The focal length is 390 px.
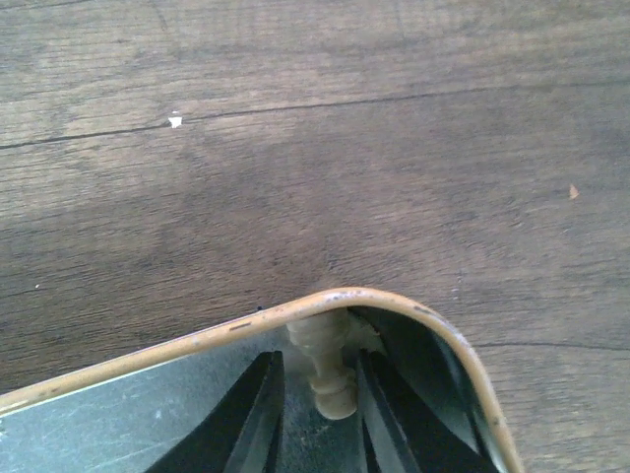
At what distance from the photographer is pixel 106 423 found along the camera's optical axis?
0.329 feet

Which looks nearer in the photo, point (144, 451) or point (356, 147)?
point (144, 451)

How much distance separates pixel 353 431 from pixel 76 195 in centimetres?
10.3

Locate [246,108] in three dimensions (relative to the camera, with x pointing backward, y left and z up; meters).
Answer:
(-0.125, 0.022, 0.042)

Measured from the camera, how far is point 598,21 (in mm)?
148

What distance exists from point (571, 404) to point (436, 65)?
0.12 meters

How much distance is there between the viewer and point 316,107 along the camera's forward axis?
0.418 feet

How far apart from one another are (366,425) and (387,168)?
0.254 feet

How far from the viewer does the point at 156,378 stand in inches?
4.08

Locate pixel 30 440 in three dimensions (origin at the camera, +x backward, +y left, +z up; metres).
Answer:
(-0.098, 0.073, -0.053)

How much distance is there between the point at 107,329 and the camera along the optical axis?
0.11m

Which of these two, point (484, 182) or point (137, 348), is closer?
point (137, 348)

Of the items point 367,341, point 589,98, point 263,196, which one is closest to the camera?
point 367,341

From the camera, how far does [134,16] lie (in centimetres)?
12.8

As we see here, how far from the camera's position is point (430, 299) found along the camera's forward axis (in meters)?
0.12

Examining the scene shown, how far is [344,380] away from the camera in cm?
9.0

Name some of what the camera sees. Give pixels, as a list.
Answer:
- open tin (394, 299)

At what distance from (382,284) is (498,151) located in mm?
63
